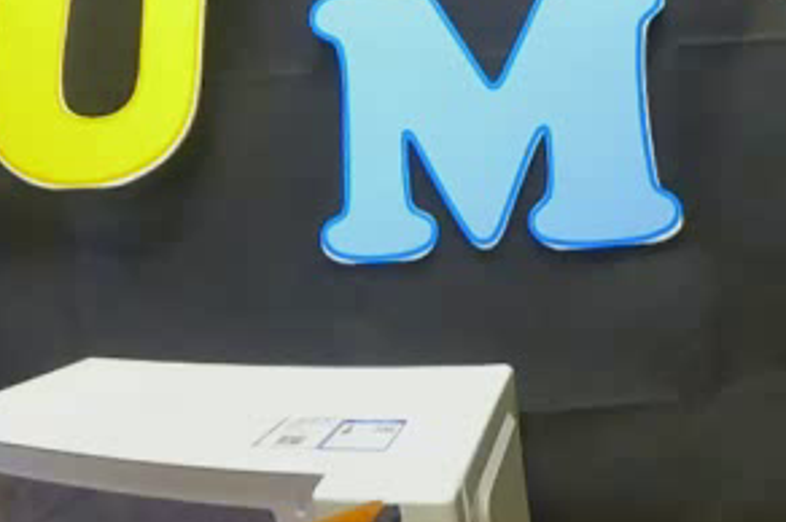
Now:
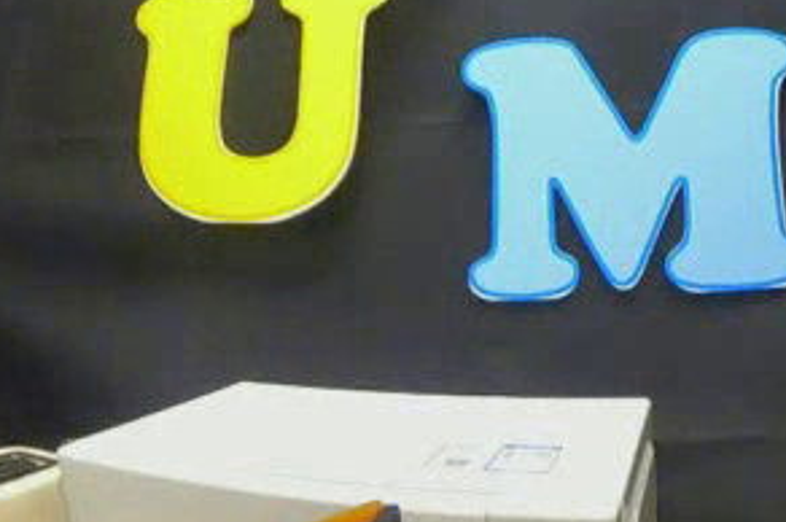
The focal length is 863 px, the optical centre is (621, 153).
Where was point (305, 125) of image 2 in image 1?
[147, 81]
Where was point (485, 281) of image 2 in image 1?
[338, 243]
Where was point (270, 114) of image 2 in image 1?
[112, 71]
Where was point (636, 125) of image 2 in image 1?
[494, 72]
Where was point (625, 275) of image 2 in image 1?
[486, 233]
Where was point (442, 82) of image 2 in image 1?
[291, 32]
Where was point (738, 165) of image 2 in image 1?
[603, 112]
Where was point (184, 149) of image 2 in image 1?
[26, 112]
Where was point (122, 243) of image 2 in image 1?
out of view
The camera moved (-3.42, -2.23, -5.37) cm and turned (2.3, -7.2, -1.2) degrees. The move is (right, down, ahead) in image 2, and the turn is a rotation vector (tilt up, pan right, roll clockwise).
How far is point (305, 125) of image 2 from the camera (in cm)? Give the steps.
Same point in image 1: (147, 81)
Lens distortion: too large to triangulate
Estimated depth ≈ 88.0 cm
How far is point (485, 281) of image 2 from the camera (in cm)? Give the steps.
Same point in image 1: (338, 243)
Lens distortion: too large to triangulate
Estimated depth ≈ 85.2 cm
